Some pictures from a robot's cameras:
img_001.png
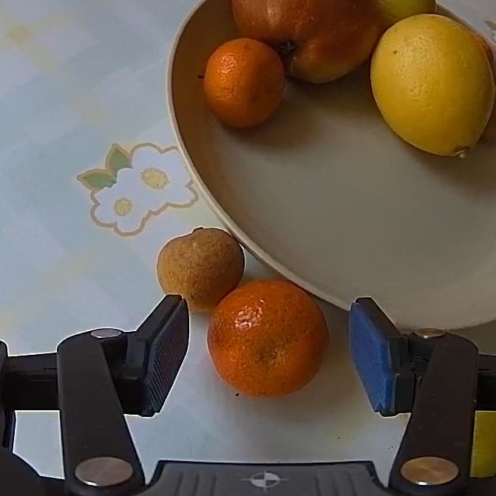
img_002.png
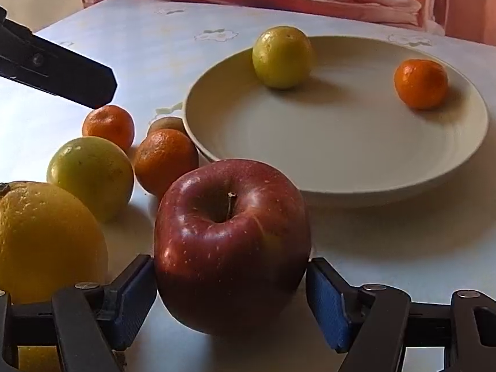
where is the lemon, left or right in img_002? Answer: left
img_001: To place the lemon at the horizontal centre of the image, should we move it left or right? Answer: left
